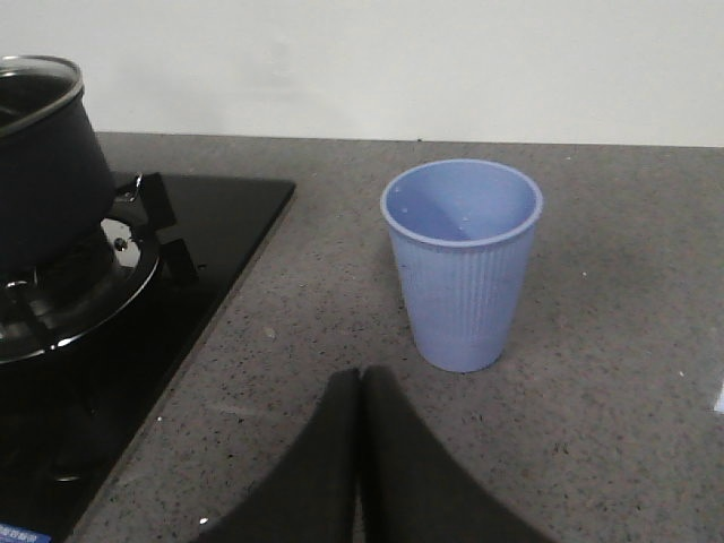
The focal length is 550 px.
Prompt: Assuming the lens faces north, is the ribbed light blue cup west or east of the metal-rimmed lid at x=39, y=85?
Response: East.

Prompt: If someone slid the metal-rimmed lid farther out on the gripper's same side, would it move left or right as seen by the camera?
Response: Left.

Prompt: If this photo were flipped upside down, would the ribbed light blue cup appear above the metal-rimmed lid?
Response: Yes.

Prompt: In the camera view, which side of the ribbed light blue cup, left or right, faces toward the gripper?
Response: Left.

